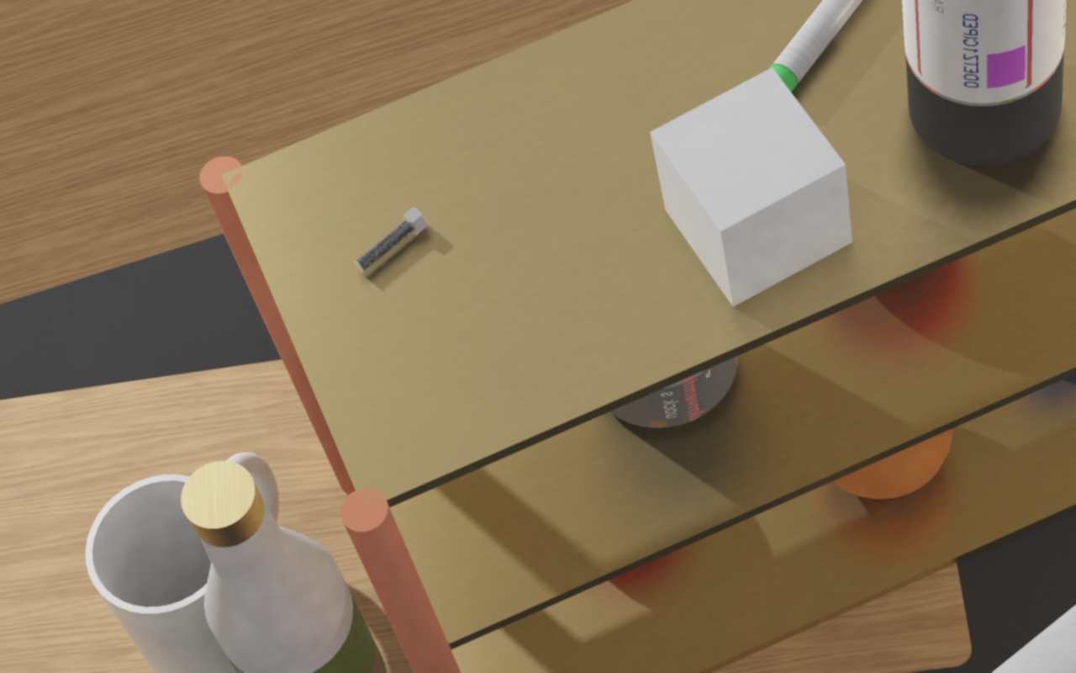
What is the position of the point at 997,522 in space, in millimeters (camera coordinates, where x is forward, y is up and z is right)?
(1239, -87, 215)

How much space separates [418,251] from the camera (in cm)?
104.8

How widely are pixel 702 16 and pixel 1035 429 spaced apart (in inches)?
11.81

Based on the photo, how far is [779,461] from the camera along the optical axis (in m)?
1.124

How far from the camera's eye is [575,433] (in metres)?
1.146

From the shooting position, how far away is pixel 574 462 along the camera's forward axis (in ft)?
3.736

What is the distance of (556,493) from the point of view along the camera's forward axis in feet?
3.715

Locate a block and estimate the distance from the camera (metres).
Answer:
(753,186), 0.975 metres

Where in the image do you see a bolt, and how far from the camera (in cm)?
[392,238], 104.4 cm

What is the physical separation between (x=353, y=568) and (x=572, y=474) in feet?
0.621

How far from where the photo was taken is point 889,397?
1.132 m

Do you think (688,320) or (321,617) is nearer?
(688,320)

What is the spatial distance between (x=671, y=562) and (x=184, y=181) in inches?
53.98

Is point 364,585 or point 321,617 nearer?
point 321,617

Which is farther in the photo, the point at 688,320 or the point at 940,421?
the point at 940,421

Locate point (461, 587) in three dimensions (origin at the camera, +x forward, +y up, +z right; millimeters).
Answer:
(1116, -106, -32)

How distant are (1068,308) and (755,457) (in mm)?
151

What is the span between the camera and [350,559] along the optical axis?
4.223ft

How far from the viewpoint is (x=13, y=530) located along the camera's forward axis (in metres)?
1.324
